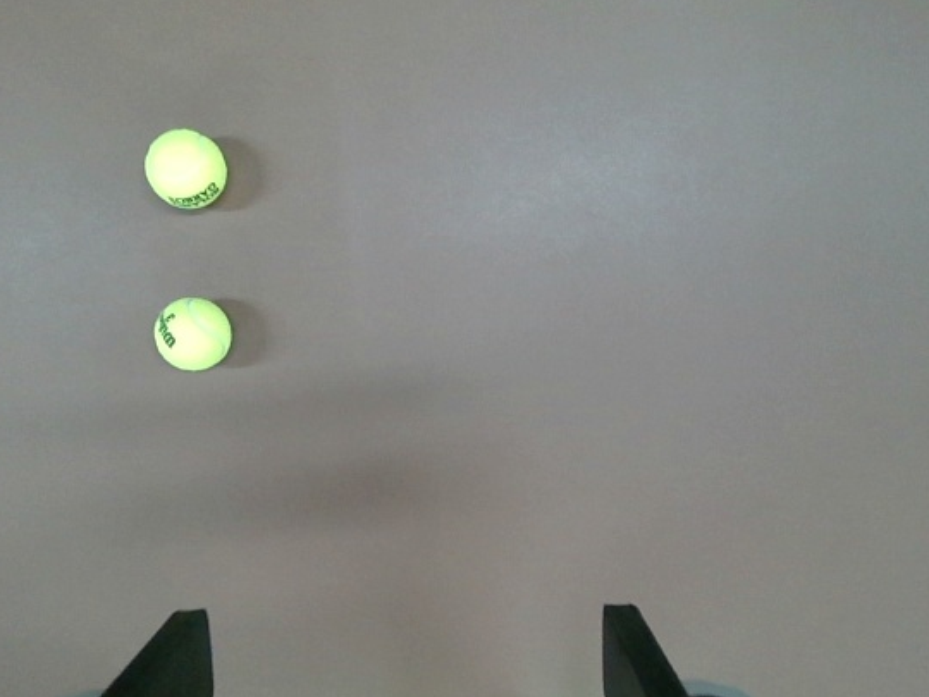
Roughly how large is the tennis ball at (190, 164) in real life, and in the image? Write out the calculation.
True size ≈ 6.6 cm
Opposite edges: (159, 195), (213, 142)
Size in the image = √((213 - 159)² + (195 - 142)²) = 76 px
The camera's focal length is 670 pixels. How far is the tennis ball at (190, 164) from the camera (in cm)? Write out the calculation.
Depth = focal length × true size / size in the image = 670 × 6.6 / 76 = 58.2 cm
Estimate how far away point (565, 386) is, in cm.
65.7
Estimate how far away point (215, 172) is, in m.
0.584
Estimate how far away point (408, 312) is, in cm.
64.7
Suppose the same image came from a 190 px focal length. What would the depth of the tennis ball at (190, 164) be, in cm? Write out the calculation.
Depth = focal length × true size / size in the image = 190 × 6.6 / 76 = 16.5 cm
